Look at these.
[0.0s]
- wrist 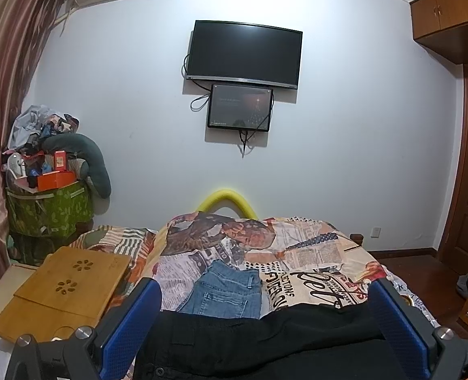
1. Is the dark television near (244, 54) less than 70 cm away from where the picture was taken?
No
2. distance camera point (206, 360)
~37.8 cm
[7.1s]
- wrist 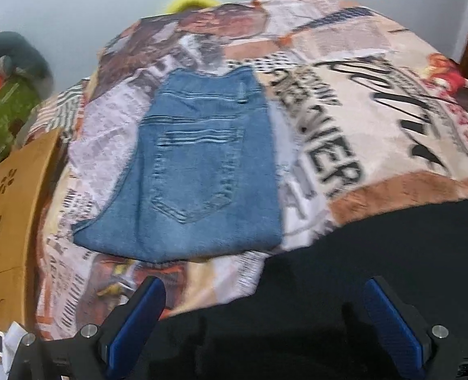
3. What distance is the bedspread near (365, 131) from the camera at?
~22.6 cm
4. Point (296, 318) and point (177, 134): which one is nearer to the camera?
Point (296, 318)
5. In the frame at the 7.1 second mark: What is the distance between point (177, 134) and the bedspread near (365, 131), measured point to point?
~23.8 cm
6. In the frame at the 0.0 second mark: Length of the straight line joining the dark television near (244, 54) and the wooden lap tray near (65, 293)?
~155.7 cm
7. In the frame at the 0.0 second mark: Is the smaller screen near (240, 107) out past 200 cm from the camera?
No
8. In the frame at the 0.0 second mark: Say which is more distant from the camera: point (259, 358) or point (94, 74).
Point (94, 74)
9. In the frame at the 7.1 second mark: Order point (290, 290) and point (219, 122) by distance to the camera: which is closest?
Point (290, 290)
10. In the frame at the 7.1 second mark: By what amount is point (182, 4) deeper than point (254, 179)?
~70.7 cm
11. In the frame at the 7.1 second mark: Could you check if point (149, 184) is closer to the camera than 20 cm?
No
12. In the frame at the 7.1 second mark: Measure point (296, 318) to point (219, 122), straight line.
~26.6 cm
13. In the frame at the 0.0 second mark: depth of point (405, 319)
~6.5 cm
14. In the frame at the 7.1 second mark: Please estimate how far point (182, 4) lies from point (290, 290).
~132.8 cm
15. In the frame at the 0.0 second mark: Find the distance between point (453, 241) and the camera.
~162.2 cm
